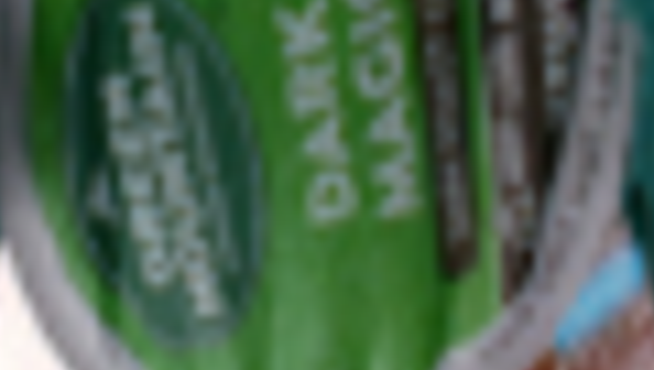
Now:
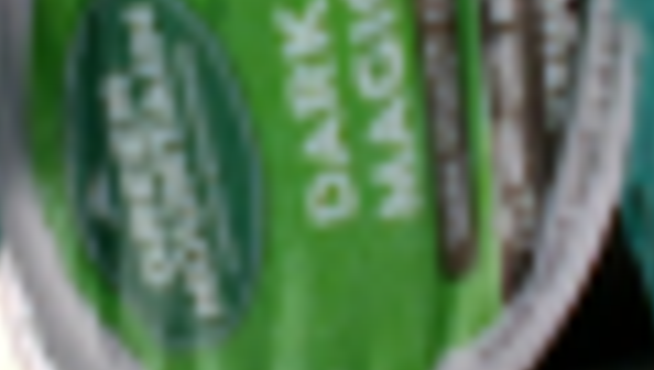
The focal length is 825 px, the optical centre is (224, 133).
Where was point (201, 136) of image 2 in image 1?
moved
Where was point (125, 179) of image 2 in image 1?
moved
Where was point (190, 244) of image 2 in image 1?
moved
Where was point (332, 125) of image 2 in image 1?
moved
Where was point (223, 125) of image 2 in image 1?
moved
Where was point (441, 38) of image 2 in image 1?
moved
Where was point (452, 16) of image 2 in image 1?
moved
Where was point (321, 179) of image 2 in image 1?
moved
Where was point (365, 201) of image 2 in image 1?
moved
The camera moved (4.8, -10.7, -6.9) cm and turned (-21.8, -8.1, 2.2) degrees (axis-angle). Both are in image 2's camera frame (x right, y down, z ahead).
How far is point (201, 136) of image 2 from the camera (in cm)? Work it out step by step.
In image 1: it moved, so can't triangulate
Depth by eye: about 10.1 cm
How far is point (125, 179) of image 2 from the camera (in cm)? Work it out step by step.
In image 1: it moved, so can't triangulate
Depth by eye: about 10.4 cm
